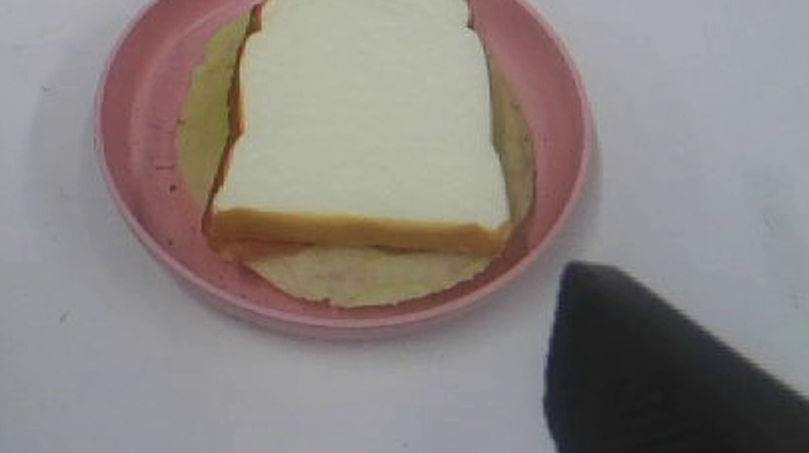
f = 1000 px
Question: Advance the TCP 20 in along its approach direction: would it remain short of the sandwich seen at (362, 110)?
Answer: No.

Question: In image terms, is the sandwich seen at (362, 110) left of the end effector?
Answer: No.

